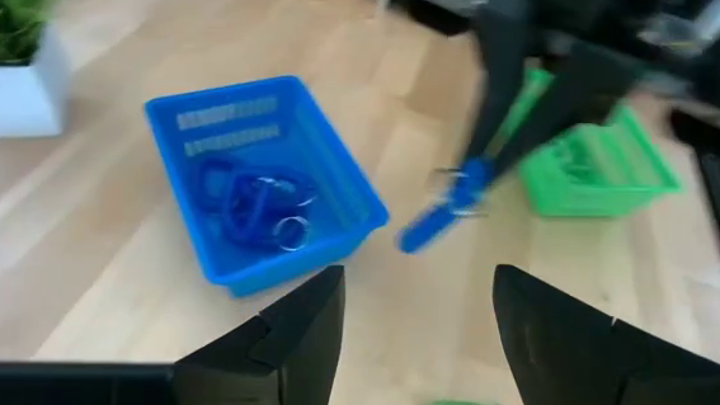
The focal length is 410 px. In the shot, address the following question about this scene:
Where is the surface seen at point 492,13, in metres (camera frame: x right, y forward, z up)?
(0.061, 0.191, 0.088)

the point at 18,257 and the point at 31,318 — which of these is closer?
the point at 31,318

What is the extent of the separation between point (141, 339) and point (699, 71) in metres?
0.322

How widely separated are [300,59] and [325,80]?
4.4 centimetres

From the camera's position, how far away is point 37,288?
264 millimetres

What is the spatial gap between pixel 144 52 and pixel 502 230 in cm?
39.2

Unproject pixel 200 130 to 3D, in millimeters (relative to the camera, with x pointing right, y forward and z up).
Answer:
(-125, 325, 56)

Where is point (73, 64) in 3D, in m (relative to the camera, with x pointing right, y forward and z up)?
(-0.271, 0.396, 0.131)

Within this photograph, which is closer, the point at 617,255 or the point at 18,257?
the point at 18,257

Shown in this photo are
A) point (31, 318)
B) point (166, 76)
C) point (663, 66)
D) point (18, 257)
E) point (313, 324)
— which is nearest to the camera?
point (313, 324)

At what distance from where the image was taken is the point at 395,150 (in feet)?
1.298

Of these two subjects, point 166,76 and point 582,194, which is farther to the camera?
point 166,76

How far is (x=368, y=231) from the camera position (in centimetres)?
26.6

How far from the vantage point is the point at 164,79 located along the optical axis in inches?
15.89

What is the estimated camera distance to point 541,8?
18.7 cm

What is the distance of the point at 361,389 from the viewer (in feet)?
0.846

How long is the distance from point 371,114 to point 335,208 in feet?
0.461

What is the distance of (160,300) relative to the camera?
272 millimetres

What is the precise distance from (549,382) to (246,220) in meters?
0.261

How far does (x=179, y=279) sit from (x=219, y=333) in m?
0.049

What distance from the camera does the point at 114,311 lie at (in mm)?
263

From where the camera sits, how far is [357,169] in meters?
0.290

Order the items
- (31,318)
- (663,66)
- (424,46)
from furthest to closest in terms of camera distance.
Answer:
(424,46) → (31,318) → (663,66)
